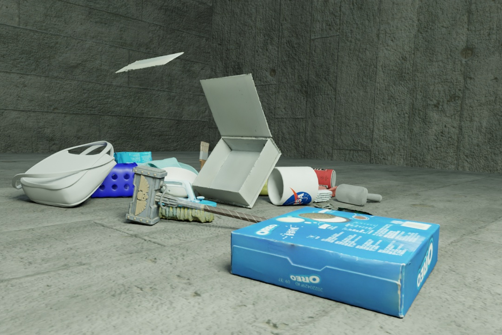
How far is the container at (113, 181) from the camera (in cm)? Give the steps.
Edge pixels: (91, 195), (132, 195)
Real size: about 10.3 cm
Size in pixels = 132 - 91 = 41 px
Focal length: about 430 px
Depth = focal length * real size / size in pixels = 430 * 10.3 / 41 = 108.0 cm
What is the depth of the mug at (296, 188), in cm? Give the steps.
Edge pixels: (267, 185), (318, 185)
Real size: about 12.5 cm
Size in pixels = 318 - 267 = 51 px
Depth = focal length * real size / size in pixels = 430 * 12.5 / 51 = 105.4 cm
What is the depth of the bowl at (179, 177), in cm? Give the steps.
Edge pixels: (164, 178), (195, 178)
Real size: about 8.0 cm
Size in pixels = 195 - 164 = 31 px
Depth = focal length * real size / size in pixels = 430 * 8.0 / 31 = 111.0 cm
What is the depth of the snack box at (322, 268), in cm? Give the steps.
Edge pixels: (230, 242), (432, 269)
Real size: about 26.2 cm
Size in pixels = sqrt((432 - 230)^2 + (269 - 242)^2) = 204 px
Depth = focal length * real size / size in pixels = 430 * 26.2 / 204 = 55.2 cm
